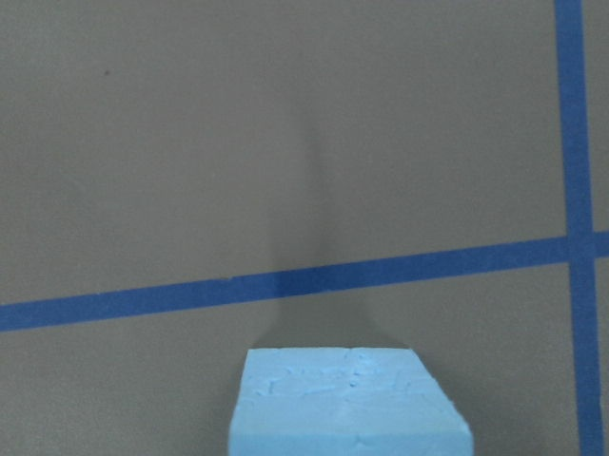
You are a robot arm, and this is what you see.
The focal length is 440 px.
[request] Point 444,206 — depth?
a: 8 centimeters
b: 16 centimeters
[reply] b
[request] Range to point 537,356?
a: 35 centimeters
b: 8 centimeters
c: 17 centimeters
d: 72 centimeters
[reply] c
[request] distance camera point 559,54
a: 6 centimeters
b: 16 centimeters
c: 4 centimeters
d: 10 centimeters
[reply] b
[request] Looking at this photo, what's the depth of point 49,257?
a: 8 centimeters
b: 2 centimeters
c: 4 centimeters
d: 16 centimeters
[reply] d
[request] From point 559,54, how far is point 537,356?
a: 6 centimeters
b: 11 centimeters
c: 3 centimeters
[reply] b
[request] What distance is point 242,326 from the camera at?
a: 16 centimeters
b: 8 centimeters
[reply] a
